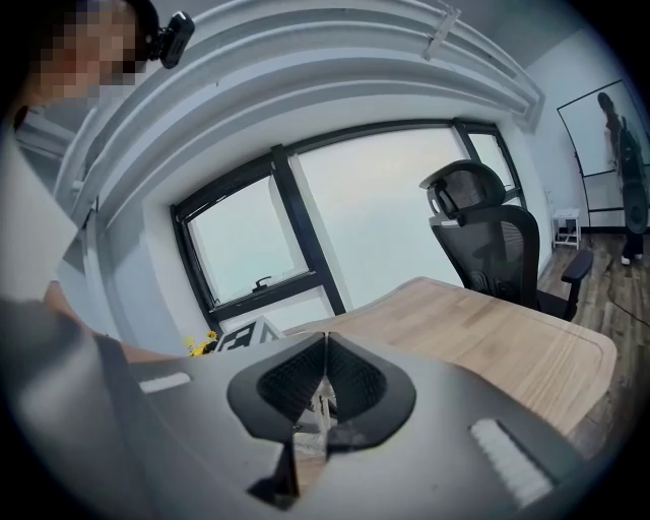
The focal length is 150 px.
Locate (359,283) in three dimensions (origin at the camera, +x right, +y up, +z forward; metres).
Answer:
(0.215, -0.178, 1.015)

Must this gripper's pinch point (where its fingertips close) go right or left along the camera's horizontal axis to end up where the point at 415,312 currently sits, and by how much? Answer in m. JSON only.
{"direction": "right", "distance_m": 0.308}

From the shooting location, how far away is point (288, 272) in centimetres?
101.1

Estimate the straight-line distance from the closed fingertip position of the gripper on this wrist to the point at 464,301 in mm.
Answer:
527

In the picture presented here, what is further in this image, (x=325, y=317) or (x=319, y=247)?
(x=325, y=317)

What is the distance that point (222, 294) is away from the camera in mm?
1003

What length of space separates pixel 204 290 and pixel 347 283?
1025 millimetres

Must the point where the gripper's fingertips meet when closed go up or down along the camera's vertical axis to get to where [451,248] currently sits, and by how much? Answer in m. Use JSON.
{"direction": "up", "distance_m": 0.096}

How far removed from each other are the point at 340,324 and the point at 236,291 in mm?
831

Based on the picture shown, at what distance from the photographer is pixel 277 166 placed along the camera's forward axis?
0.853 meters

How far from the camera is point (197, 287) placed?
2.932ft

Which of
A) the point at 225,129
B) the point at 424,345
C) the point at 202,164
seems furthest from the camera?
the point at 202,164

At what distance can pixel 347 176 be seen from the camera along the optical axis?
37.97 inches

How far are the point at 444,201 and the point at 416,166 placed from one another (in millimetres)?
832

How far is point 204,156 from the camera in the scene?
0.631 meters

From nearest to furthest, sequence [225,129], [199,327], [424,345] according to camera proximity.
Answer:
[424,345] → [225,129] → [199,327]

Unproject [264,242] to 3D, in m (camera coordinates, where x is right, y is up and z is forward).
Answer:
(-0.422, 0.104, 0.985)

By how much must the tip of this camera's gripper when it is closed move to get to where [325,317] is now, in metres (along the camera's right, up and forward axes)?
(-0.005, -0.362, 0.914)

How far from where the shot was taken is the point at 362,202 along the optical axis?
0.981 metres

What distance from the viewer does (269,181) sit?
0.941 meters

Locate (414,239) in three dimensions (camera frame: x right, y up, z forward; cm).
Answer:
(63.1, 13.3, 101.1)

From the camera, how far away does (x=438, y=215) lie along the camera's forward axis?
17.79 inches

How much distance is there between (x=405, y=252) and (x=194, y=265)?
4.986ft

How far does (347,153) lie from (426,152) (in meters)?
0.668

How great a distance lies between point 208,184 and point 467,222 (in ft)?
4.706

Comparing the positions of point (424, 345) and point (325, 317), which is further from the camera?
point (325, 317)

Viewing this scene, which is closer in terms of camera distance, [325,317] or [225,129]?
[225,129]
